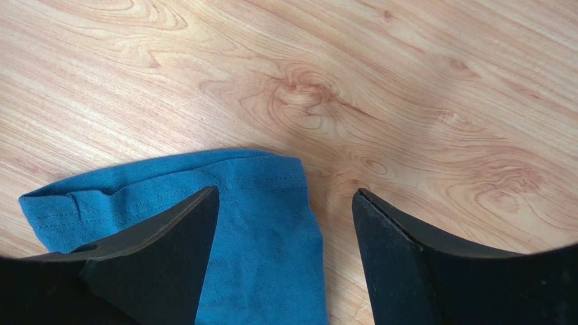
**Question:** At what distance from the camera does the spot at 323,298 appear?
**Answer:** about 0.179 metres

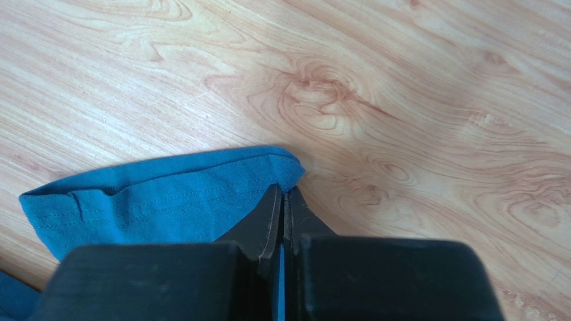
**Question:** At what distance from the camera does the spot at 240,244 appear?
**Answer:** about 0.077 metres

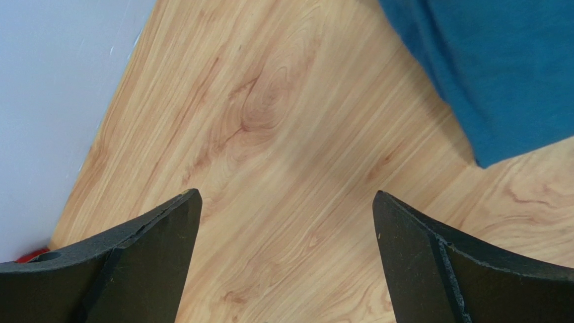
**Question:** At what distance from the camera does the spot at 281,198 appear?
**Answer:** about 0.268 metres

